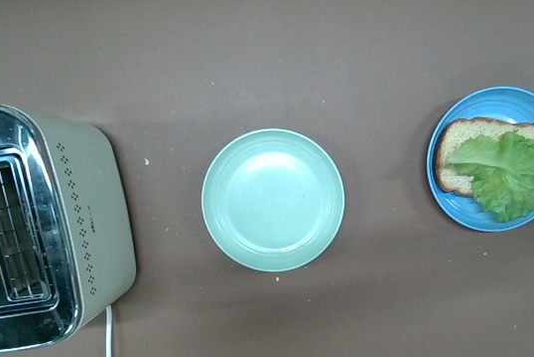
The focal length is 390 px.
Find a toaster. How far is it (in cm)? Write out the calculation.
Location: (62, 231)
Edge pixels: (49, 117), (49, 345)
Span in pixels = 345 - 117 = 228 px
Actual span ~ 23.8 cm
Depth = focal length * actual span / span in pixels = 390 * 23.8 / 228 = 40.7 cm
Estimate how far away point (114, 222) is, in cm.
50.0
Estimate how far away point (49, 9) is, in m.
0.516
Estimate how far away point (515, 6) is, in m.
0.523
